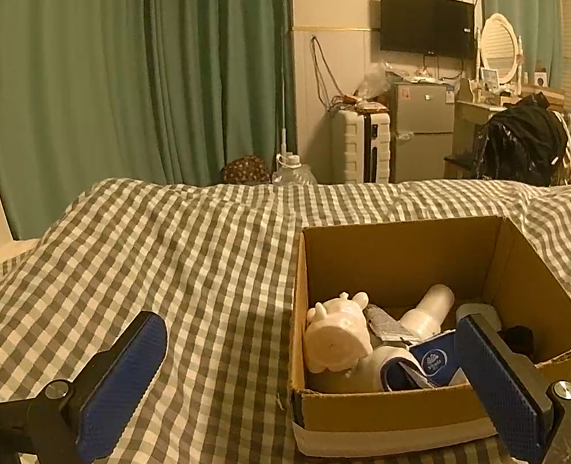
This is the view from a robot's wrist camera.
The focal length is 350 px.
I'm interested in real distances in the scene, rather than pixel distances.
| pixel 65,299 / pixel 177,2 distance | 221.6 centimetres |
| pixel 525,47 / the white figurine at 337,335 distance | 282.6 centimetres |
| the checked bedspread at 209,270 / the small tube at 383,321 distance | 20.0 centimetres |
| the TV at 426,21 / the box at 380,412 distance | 240.8 centimetres |
